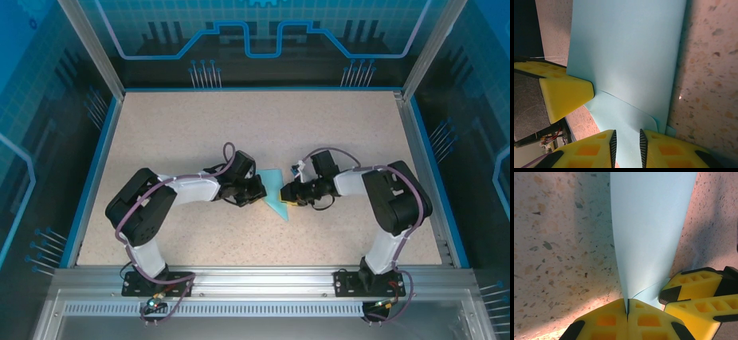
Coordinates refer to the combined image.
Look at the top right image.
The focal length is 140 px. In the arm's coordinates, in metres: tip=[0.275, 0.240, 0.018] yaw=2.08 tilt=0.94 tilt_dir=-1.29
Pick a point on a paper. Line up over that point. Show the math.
Paper: at (626, 59)
Going straight down, the gripper lands at: (638, 131)
Error right in the image: about -0.011 m
Error up in the image: about 0.050 m
Image right, in the arm's axes = (cos(yaw), sin(yaw)) = (cos(2.08), sin(2.08)) = (-0.487, 0.873)
Image up, in the arm's axes = (-sin(yaw), cos(yaw)) = (-0.873, -0.487)
Move = error right * image right + error up * image up = -0.011 * (-0.487, 0.873) + 0.050 * (-0.873, -0.487) = (-0.038, -0.034) m
Goal = tip + move = (0.275, 0.240) + (-0.038, -0.034) = (0.237, 0.206) m
Length of the move = sqrt((-0.038)^2 + (-0.034)^2) = 0.051 m
Already lined up (within 0.02 m)? 0.051 >= 0.02, so no
